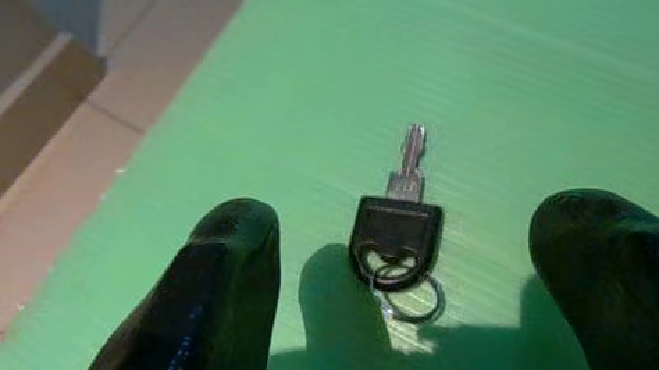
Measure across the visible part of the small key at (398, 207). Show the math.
Real span ≈ 1.8 cm
Edges: (362, 200), (441, 216)
Apparent span = √((441 − 362)² + (216 − 200)²) = 81 px
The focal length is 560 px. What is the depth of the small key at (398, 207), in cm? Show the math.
Distance from the camera = focal length × real span / apparent span = 560 × 1.8 / 81 = 12.4 cm
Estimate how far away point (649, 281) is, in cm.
6.9
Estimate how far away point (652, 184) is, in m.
0.124
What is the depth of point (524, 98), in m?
0.137
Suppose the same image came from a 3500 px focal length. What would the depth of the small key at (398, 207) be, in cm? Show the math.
Distance from the camera = focal length × real span / apparent span = 3500 × 1.8 / 81 = 77.8 cm
